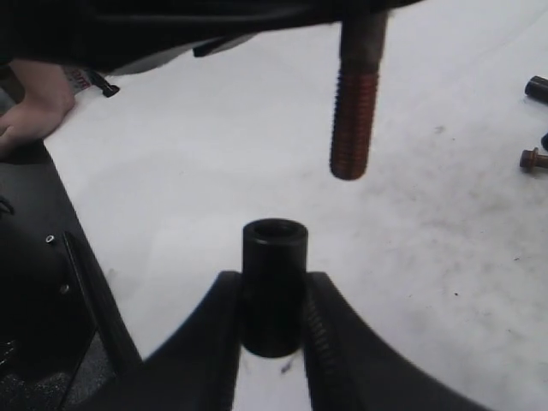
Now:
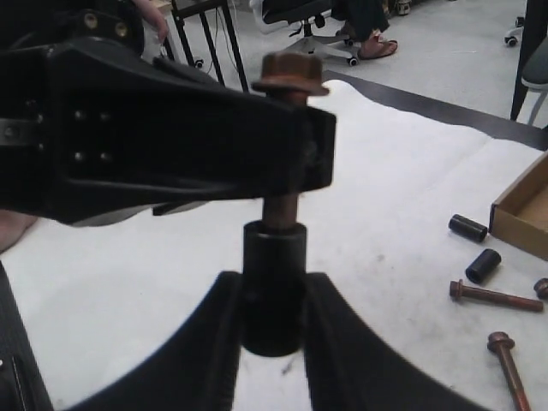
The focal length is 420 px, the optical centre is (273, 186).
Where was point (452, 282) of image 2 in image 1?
[525, 152]
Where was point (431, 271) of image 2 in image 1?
[499, 141]
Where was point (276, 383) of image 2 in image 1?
[320, 255]
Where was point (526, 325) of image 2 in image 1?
out of view
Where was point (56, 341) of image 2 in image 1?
[103, 218]
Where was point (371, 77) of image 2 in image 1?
out of view
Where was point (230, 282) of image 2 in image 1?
on the gripper
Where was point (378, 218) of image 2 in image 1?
[437, 86]
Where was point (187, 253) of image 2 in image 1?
[225, 133]
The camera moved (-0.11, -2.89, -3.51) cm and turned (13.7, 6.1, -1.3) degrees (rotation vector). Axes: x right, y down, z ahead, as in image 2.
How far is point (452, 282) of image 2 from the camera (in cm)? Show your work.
Match in image 1: (525, 152)
Lens distortion: small
Without the rotation = (525, 152) rotated by (-13.7, -6.1, 1.3) degrees = (469, 257)
Disparity in y = 257 - 282 = -25 px
Pixels from centre = 257 - 186 = 71 px
Depth = (focal length · move down - pixels from centre · move ahead) / disparity = (420 · (-2.89) - 71 · (-3.51)) / (-25) = (-1213.8 - (-249.21)) / (-25) = -964.59 / (-25) = 38.6 cm
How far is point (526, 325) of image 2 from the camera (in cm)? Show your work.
Match in image 1: out of view, so can't triangulate
Depth ≈ 35.9 cm
